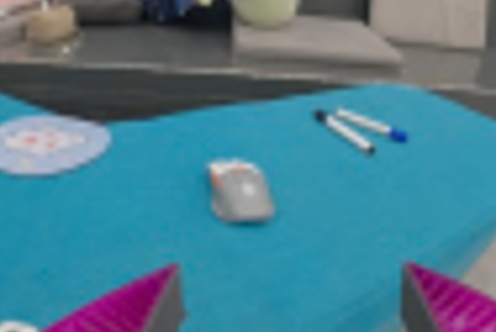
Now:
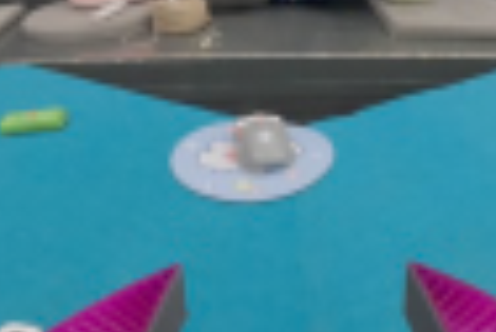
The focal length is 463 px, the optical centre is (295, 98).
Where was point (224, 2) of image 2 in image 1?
[95, 16]
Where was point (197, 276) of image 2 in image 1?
out of view
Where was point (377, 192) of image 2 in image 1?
[126, 180]
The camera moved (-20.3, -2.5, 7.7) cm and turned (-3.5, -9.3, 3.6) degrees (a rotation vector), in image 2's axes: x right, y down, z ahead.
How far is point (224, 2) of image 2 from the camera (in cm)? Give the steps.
Same point in image 1: (95, 16)
Lens distortion: too large to triangulate
Depth by eye ≈ 128.1 cm
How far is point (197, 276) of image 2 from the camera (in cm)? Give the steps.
Same point in image 1: out of view, so can't triangulate
Depth by eye ≈ 37.5 cm
